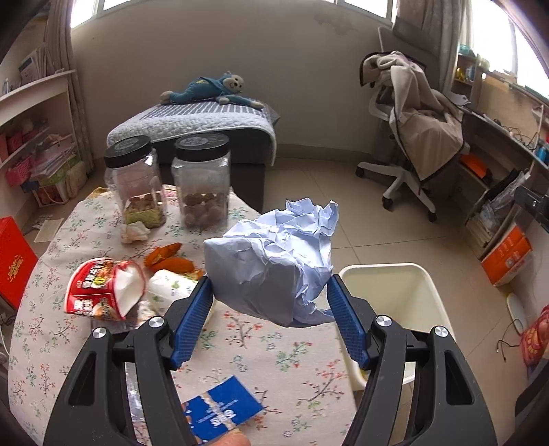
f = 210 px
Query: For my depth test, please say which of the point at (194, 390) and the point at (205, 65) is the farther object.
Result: point at (205, 65)
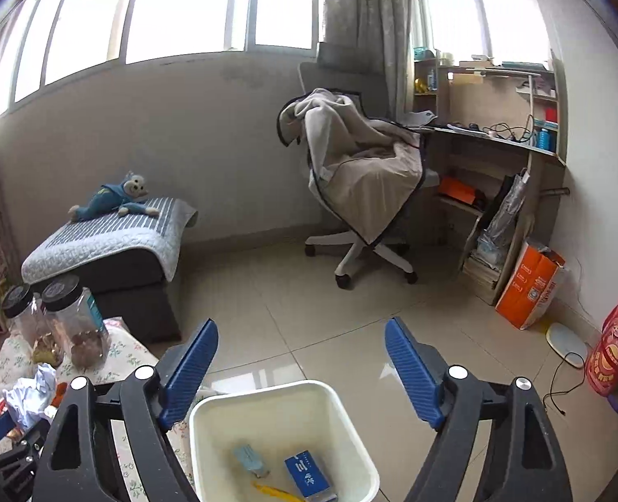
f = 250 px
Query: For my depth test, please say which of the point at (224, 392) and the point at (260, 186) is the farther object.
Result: point at (260, 186)
